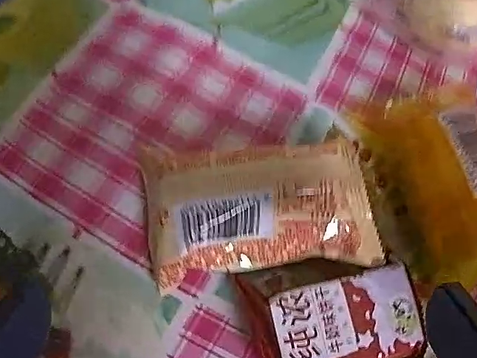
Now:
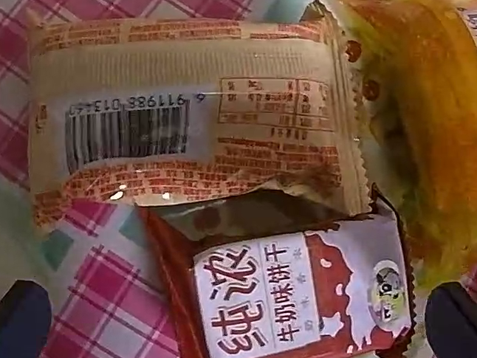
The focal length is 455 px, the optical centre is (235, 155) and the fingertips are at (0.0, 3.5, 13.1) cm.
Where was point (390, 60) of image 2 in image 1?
[393, 156]
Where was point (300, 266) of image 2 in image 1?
[339, 300]
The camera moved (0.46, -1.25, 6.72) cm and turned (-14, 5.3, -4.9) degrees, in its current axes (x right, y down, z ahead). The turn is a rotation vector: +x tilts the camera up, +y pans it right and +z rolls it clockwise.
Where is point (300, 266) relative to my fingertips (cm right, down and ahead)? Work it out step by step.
Same point in image 1: (339, 300)
Lens distortion: too large to triangulate
Estimated depth: about 11.9 cm
Right of the camera = (x - centre x) * depth / focal length = (300 - 235) * 11.9 / 455 = 1.7 cm
Down from the camera = (y - centre y) * depth / focal length = (266 - 155) * 11.9 / 455 = 2.9 cm
From the fingertips = (right, down, depth) - fingertips = (1.7, 2.9, 11.9) - (0.0, 3.5, 13.1) = (1.7, -0.6, -1.2) cm
Between the fingers? yes
